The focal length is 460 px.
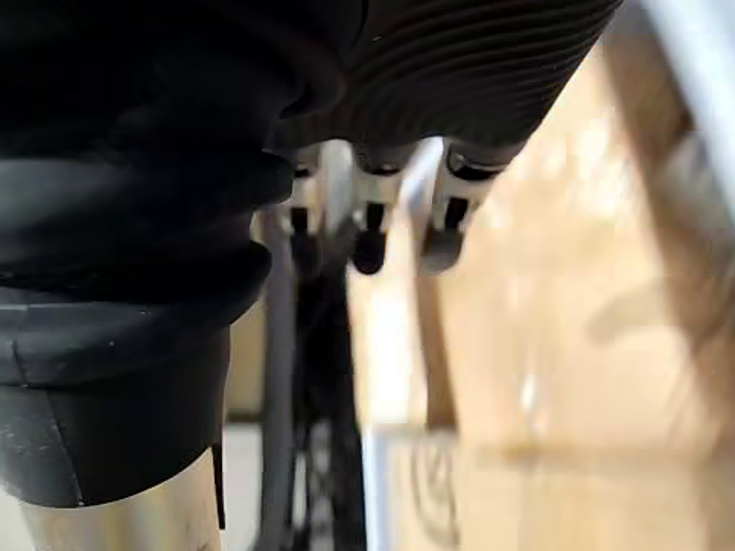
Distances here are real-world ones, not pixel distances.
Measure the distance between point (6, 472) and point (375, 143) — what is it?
9.5cm

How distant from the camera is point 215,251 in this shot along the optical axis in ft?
0.216

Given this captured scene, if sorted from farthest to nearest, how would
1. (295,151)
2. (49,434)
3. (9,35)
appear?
(295,151)
(49,434)
(9,35)

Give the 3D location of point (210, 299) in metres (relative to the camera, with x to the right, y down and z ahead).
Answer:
(-0.023, 0.004, 0.066)

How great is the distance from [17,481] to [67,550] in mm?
17

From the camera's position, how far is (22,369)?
2.15 inches

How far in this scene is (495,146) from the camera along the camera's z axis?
0.116 meters

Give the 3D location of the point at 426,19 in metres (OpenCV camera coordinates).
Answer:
(0.008, -0.037, 0.073)

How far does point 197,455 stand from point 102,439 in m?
0.020

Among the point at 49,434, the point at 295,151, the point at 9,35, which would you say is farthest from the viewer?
the point at 295,151

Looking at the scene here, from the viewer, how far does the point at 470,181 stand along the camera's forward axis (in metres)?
0.143

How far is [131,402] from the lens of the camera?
66mm

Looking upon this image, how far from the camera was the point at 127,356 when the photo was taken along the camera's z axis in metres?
0.059

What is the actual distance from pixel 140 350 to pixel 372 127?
0.065 m

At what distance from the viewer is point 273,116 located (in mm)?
71

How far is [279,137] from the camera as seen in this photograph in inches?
3.80

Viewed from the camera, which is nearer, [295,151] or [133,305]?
[133,305]

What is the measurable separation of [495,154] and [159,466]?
0.102 m

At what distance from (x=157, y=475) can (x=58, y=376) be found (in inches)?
1.14

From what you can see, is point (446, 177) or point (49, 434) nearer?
point (49, 434)

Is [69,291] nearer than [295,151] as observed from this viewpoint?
Yes

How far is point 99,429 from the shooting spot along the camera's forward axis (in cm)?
6.5

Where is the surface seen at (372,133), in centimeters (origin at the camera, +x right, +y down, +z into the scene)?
(0.1, -3.0, 10.1)
